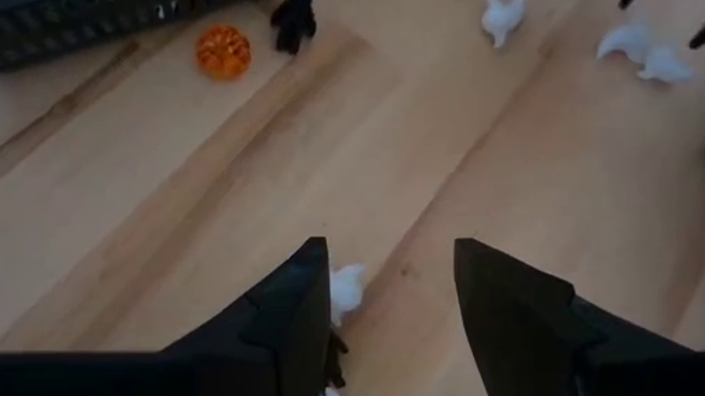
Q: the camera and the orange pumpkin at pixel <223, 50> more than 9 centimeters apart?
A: Yes.
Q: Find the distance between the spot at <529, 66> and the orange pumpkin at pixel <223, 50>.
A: Around 15.8 centimeters.
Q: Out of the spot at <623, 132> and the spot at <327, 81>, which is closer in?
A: The spot at <327, 81>, by the look of it.
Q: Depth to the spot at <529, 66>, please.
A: The camera is 23.8 centimeters from the spot at <529, 66>.
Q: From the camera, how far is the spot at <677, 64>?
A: Roughly 24.9 centimeters.
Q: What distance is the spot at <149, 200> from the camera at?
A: Somewhere near 18.3 centimeters.
